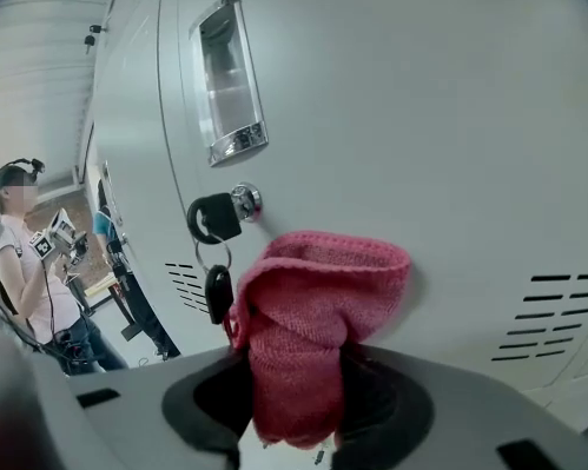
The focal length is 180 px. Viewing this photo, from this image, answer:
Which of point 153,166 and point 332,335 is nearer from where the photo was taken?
point 332,335

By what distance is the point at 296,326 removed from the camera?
7.4 centimetres

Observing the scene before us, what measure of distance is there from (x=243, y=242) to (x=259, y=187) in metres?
0.04

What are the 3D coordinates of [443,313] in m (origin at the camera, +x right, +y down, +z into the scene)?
(0.071, 0.035, 0.063)

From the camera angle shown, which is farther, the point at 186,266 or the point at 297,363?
the point at 186,266

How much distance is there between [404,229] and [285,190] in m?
0.05

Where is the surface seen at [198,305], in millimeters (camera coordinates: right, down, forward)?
(-103, 74, 168)

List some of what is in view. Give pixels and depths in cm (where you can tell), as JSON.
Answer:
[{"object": "recessed metal handle", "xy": [230, 81]}, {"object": "red knitted cloth", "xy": [315, 310], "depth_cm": 7.9}, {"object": "pale grey locker door", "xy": [451, 134]}, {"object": "person", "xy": [31, 275]}]

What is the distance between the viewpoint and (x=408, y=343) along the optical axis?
0.08 metres

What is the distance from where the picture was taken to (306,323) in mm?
75

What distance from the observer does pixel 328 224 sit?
0.256 ft

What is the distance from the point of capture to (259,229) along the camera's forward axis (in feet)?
0.32

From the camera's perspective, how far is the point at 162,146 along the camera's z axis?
0.12 meters

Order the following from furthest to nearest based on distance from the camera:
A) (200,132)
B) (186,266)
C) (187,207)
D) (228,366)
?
1. (186,266)
2. (187,207)
3. (200,132)
4. (228,366)

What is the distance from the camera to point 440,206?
0.06 metres

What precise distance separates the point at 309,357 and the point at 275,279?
4.0 centimetres

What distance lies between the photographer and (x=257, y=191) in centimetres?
8.9

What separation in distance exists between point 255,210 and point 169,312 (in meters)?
0.27
